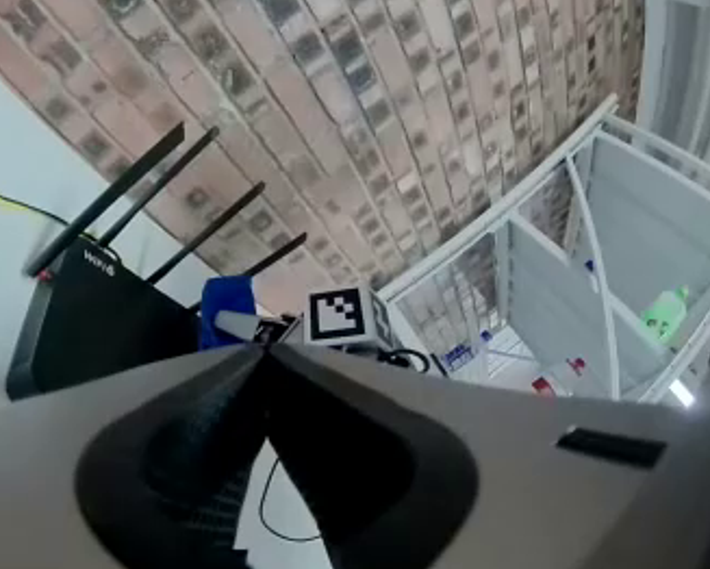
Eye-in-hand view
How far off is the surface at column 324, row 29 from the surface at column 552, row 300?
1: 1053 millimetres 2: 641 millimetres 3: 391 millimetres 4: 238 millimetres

1

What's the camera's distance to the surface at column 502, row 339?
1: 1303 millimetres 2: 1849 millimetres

2

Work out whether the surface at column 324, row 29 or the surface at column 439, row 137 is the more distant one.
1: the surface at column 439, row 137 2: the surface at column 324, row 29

1

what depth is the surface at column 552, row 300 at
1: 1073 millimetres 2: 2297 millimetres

1

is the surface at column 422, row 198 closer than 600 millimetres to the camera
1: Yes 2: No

2

